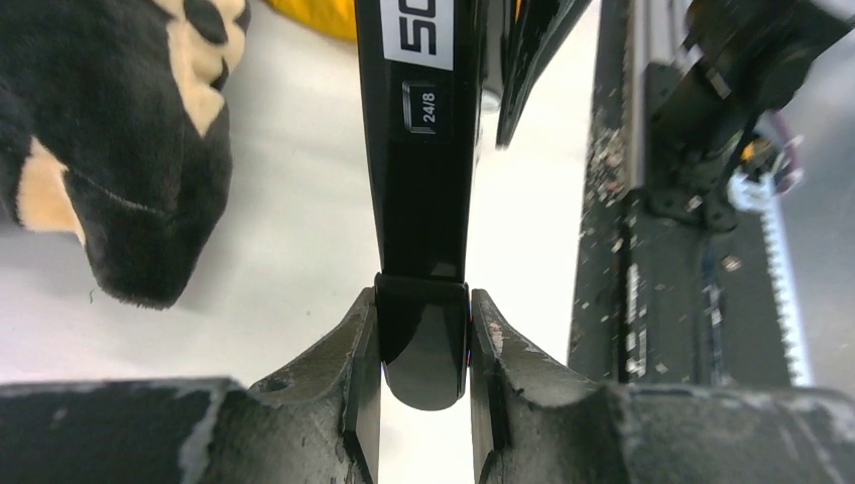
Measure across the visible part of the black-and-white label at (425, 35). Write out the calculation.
Actual size ≈ 1.4 cm
Edges: (383, 35), (453, 35)
Size in the image = 453 - 383 = 70 px
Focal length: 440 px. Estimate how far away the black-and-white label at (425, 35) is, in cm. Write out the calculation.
Depth = focal length · actual size / size in the image = 440 · 1.4 / 70 = 8.8 cm
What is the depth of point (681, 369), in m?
0.290
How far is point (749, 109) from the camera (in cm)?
32.1
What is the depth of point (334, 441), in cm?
6.2
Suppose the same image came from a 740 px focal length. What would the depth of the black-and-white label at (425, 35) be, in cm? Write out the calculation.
Depth = focal length · actual size / size in the image = 740 · 1.4 / 70 = 14.8 cm
